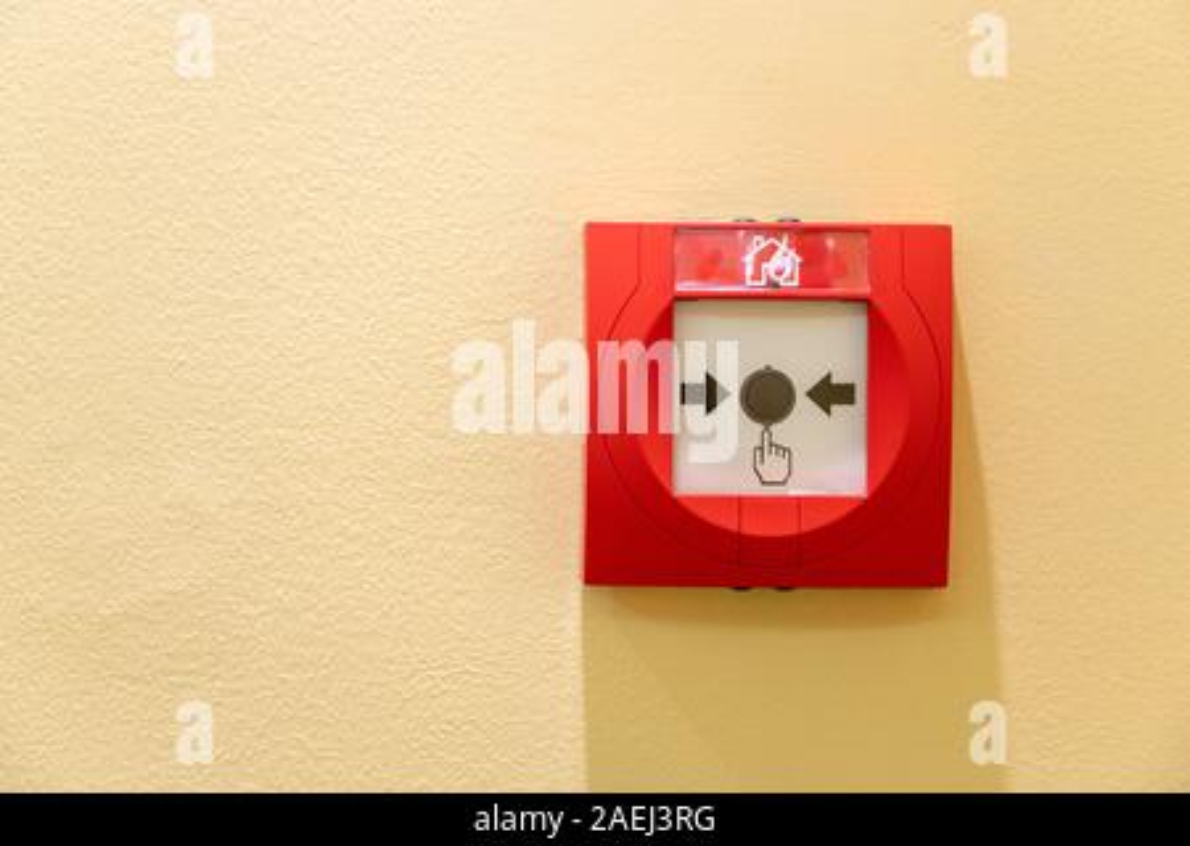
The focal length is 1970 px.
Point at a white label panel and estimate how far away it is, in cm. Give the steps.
Pixel: (773, 397)
Endpoints: (757, 302), (792, 495)
Span in pixels = sqrt((792 - 757)^2 + (495 - 302)^2) = 196 px
Actual span ≈ 5.0 cm
Distance from the camera = focal length * actual span / span in pixels = 1970 * 5.0 / 196 = 50.3 cm
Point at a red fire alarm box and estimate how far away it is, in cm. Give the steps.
Pixel: (768, 405)
Endpoints: (604, 582), (934, 226)
Span in pixels = sqrt((934 - 604)^2 + (582 - 226)^2) = 485 px
Actual span ≈ 12.3 cm
Distance from the camera = focal length * actual span / span in pixels = 1970 * 12.3 / 485 = 50.0 cm
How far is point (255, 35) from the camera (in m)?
0.512
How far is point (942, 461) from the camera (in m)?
0.499
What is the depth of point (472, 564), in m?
0.513
